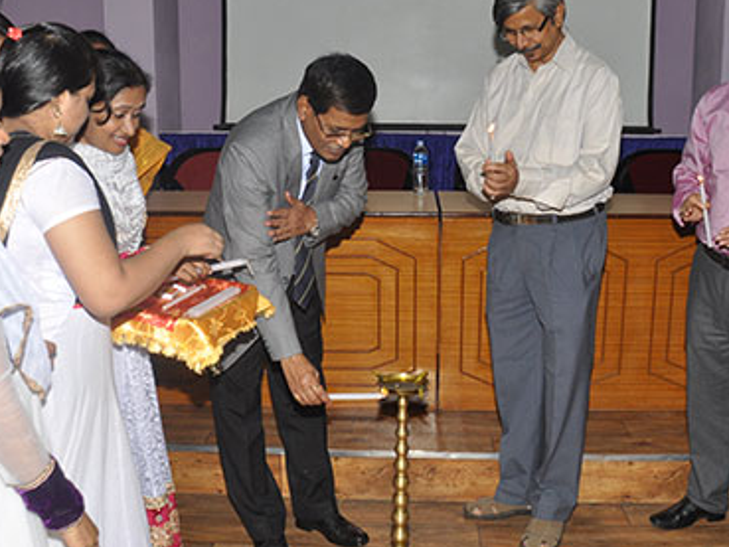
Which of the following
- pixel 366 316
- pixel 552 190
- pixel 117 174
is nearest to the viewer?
pixel 117 174

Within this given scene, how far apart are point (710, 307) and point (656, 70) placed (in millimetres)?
4610

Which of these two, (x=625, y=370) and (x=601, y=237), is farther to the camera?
(x=625, y=370)

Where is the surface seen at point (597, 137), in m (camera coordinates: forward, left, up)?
(2.68, -0.71, 0.41)

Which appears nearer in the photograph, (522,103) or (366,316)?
(522,103)

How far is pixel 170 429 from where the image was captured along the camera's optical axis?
11.4 ft

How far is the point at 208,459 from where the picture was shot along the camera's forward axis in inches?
129

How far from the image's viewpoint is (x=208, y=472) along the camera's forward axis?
3.30 m

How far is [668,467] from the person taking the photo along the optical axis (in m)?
3.19

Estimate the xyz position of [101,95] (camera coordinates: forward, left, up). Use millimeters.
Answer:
(1964, 580, 393)

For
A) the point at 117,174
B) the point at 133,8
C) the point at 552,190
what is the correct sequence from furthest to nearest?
1. the point at 133,8
2. the point at 552,190
3. the point at 117,174

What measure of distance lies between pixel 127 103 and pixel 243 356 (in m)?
0.83

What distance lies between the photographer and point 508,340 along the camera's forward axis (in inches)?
114

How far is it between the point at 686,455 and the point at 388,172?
2486 mm

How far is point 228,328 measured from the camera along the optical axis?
203 centimetres

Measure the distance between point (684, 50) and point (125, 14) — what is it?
429 centimetres

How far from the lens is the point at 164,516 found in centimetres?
249

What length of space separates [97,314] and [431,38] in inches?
223

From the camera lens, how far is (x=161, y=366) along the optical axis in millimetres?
3596

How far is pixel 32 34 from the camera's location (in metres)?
1.68

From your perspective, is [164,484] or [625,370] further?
[625,370]

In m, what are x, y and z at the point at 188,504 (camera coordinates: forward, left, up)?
(3.22, 0.64, -0.84)

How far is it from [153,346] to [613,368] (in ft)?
7.22
